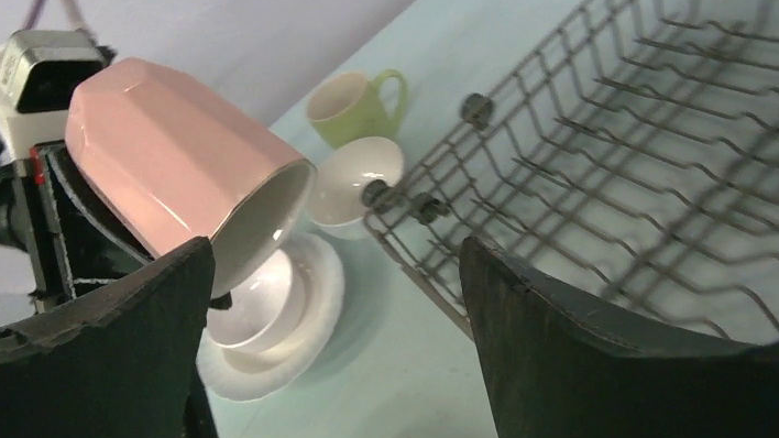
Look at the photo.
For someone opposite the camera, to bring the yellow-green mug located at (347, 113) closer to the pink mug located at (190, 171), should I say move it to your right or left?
Right
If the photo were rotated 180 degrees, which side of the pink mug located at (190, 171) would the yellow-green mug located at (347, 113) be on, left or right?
Left
